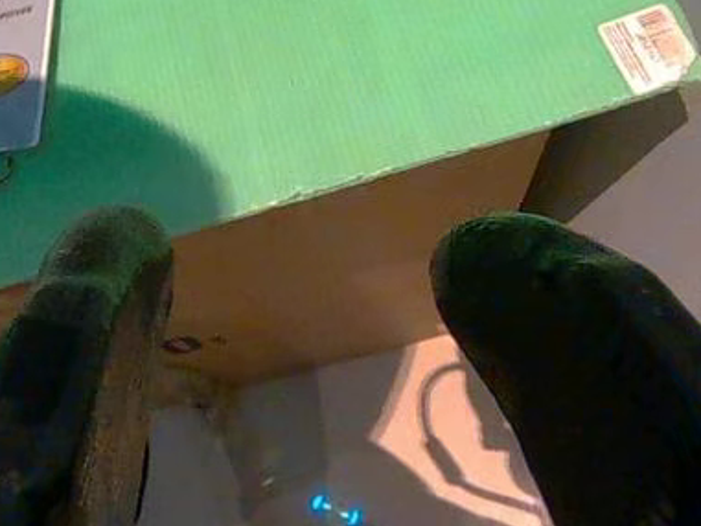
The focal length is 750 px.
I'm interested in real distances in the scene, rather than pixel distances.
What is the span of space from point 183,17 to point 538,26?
0.123 m

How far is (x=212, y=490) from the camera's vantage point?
2.283 feet

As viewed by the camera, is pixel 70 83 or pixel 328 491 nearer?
pixel 70 83

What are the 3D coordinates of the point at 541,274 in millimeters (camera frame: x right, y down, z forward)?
(21, 1, 85)

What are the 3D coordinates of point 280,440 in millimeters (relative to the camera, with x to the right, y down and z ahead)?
(-67, 165, 700)

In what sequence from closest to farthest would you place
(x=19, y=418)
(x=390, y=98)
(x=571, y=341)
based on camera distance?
(x=19, y=418) < (x=571, y=341) < (x=390, y=98)

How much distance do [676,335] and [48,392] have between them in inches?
2.21

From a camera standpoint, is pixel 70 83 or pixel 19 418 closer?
pixel 19 418

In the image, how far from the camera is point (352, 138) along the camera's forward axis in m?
0.237

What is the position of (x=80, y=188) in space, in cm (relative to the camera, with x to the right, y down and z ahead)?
(-9.2, -2.5, 24.1)

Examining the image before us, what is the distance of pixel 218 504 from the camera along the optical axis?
0.692 meters

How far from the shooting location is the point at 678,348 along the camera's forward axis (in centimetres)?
7.0

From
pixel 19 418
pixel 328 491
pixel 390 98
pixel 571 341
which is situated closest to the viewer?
pixel 19 418

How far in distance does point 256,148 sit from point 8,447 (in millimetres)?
189

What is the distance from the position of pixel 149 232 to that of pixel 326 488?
2.059 feet

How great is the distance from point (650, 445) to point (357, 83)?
7.49 inches

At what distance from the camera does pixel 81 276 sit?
0.074 metres

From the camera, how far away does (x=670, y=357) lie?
0.070 meters

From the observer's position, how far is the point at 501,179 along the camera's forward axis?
271 mm

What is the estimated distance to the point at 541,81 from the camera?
0.236 m

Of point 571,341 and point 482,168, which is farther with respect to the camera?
point 482,168

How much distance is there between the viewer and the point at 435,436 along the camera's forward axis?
2.273 feet

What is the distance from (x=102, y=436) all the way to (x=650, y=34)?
22.5cm
